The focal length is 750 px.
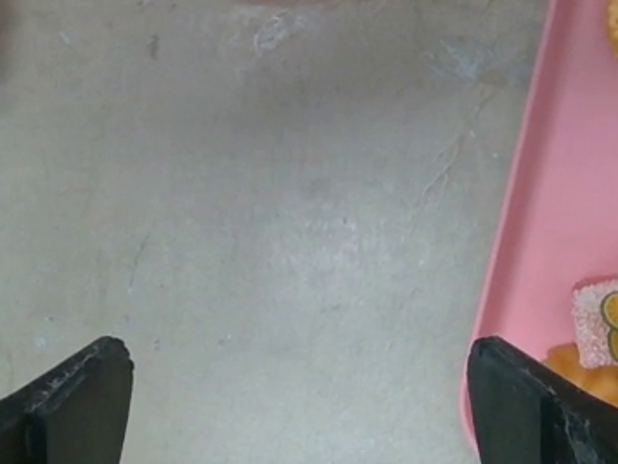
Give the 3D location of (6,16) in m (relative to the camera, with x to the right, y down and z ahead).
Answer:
(-0.154, -0.109, 0.386)

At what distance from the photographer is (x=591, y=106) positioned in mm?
268

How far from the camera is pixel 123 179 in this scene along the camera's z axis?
1.166ft

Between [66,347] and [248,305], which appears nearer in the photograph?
[248,305]

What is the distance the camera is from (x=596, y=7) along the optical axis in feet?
0.88

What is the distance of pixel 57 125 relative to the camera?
0.37 m

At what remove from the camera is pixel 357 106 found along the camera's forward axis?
0.31 m

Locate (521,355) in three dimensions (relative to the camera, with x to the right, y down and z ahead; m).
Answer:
(0.037, 0.021, 0.129)

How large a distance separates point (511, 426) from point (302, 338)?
20.1cm

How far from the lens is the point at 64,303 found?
0.37 meters

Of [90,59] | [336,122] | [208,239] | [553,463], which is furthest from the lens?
[90,59]

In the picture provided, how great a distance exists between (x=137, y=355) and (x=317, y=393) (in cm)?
9.3

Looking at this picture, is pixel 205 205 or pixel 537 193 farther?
pixel 205 205

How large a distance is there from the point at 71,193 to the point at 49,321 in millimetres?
66

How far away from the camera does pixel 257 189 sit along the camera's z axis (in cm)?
32.6

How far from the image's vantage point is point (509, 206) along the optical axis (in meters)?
0.27

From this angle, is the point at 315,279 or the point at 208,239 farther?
the point at 208,239

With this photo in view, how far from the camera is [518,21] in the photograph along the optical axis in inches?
11.09

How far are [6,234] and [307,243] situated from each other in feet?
0.56

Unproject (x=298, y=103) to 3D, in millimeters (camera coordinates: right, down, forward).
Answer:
(-4, -54, 319)

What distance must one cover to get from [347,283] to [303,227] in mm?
30

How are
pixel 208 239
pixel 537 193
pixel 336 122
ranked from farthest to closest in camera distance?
pixel 208 239
pixel 336 122
pixel 537 193
